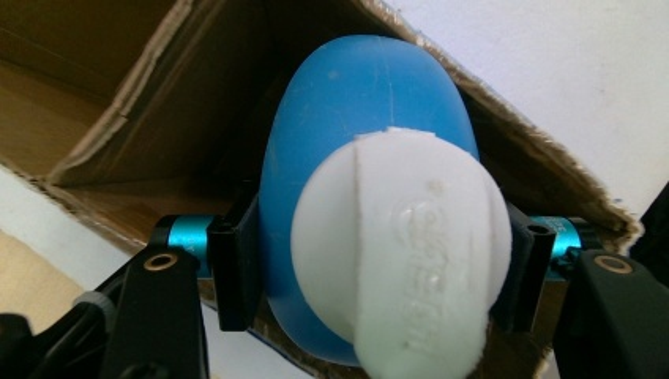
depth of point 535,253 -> 7.6 cm.
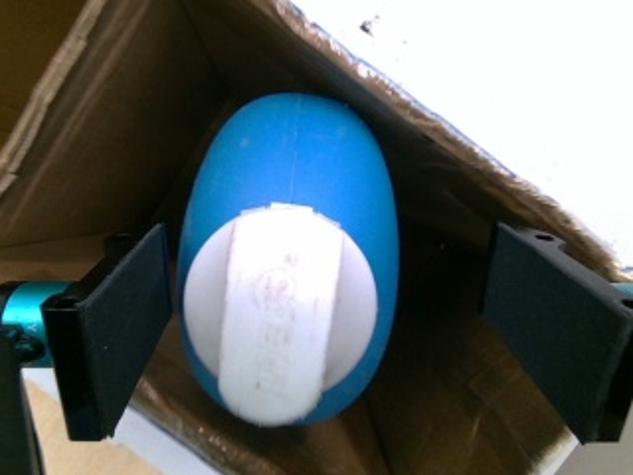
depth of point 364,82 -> 10.1 cm.
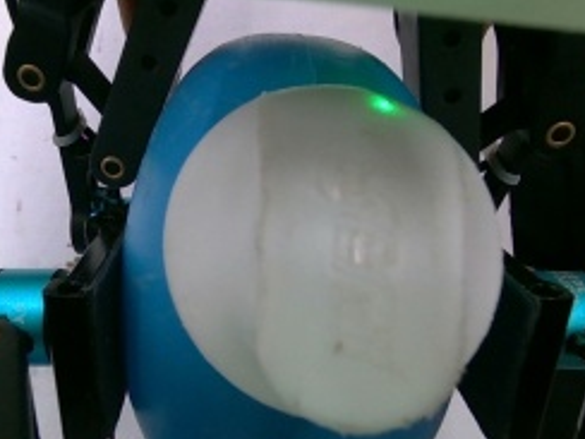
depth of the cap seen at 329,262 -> 6.0 cm.
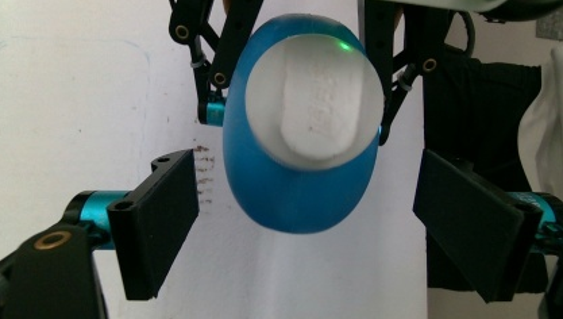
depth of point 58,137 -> 30.5 cm.
